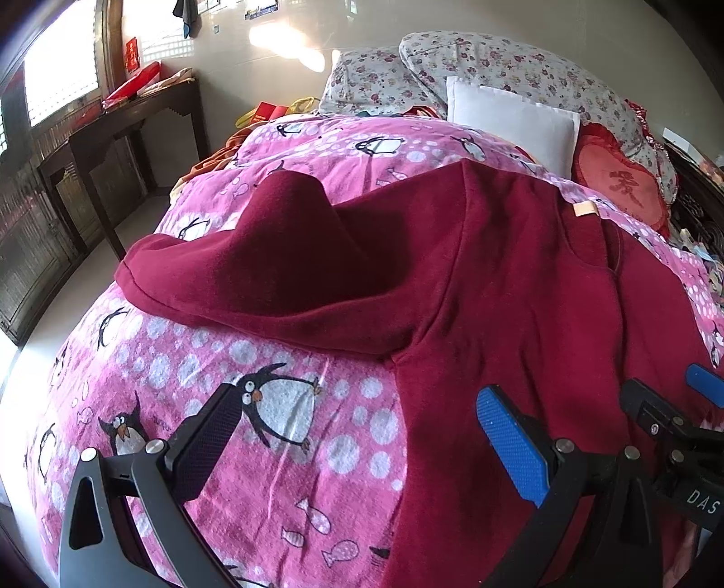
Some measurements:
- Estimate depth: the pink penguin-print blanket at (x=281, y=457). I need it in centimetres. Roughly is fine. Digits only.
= 13
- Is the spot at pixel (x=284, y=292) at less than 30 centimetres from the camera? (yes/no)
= yes
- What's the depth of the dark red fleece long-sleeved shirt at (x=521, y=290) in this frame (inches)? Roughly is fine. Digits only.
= 7
